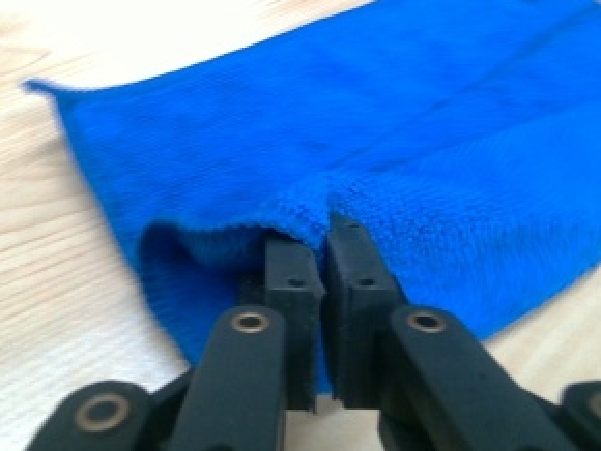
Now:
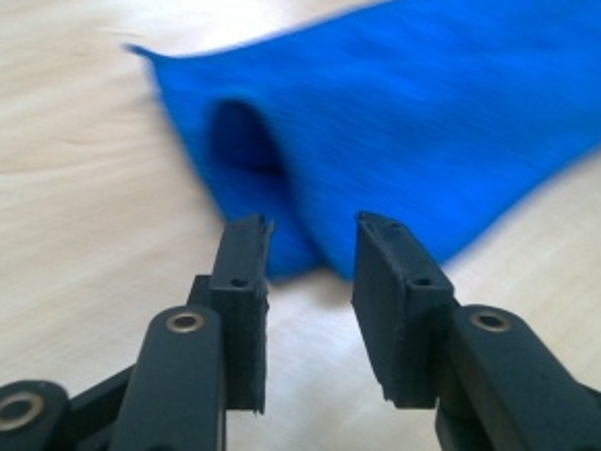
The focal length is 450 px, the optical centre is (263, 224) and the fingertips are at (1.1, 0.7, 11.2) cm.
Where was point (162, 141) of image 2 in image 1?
[77, 206]
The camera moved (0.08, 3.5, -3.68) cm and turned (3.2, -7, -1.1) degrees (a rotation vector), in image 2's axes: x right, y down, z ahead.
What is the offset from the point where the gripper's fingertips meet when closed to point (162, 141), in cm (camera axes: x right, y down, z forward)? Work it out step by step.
In image 1: (77, 206)
Lens distortion: small
Without the rotation = (77, 206) rotated by (-3.2, 7, 1.1) degrees = (139, 228)
Shift in y = 228 − 141 = 87 px
Pixels from centre = 228 − 224 = 4 px
Depth = (focal length × move down − pixels from centre × move ahead) ÷ shift = (450 × 3.5 − 4 × (-3.68)) ÷ 87 = (1575 − (-14.72)) ÷ 87 = 1589.72 ÷ 87 = 18.3 cm
Right of the camera = (x − centre x) × depth ÷ focal length = (162 − 263) × 18.3 ÷ 450 = -4.1 cm
Down from the camera = (y − centre y) × depth ÷ focal length = (141 − 224) × 18.3 ÷ 450 = -3.4 cm
Offset = (right, down, depth) − fingertips = (-4.1, -3.4, 18.3) − (1.1, 0.7, 11.2) = (-5.2, -4.1, 7.1) cm
If I closed now, would that point be between the fingertips? no
